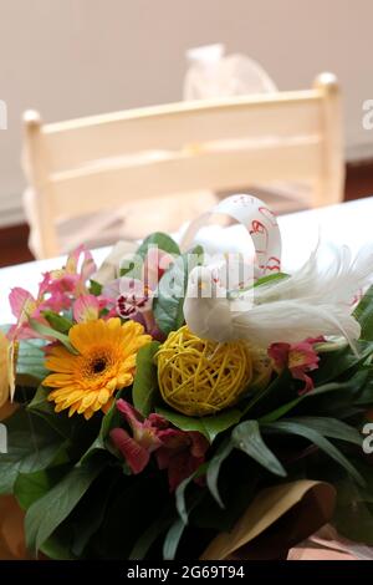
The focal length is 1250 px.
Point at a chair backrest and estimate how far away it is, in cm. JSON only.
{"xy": [183, 151], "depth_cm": 180.9}
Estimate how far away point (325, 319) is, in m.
0.859
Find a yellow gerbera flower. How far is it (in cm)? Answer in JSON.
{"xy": [93, 365], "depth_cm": 91.6}
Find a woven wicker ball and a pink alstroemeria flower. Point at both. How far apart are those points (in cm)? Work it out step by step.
Woven wicker ball: pixel (203, 372), depth ≈ 86.7 cm
Pink alstroemeria flower: pixel (158, 443), depth ≈ 86.1 cm
Gap across the image ≈ 5.8 cm
Depth gap = 86.7 - 86.1 = 0.6 cm
Total distance = √(gap across the image² + depth gap²) = √(5.8² + 0.6²) = 5.8 cm
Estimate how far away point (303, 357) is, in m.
0.879
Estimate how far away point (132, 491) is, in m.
0.881
